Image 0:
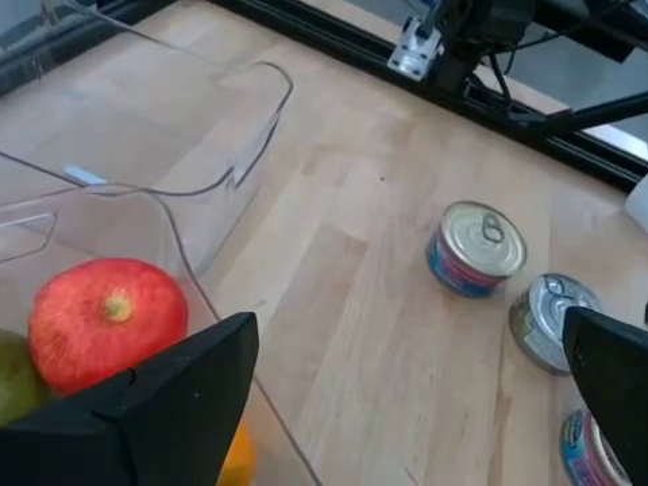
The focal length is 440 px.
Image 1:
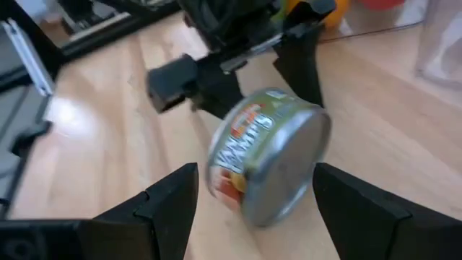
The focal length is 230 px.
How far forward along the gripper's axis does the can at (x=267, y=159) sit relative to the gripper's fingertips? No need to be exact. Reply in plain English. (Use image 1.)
Moving straight along its axis, the tool tip reaches the level of the can at (x=267, y=159) after 7mm.

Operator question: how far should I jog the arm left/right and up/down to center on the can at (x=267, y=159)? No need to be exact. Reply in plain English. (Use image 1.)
To face the can at (x=267, y=159) head-on, the hand should translate 7mm right and 2mm up.

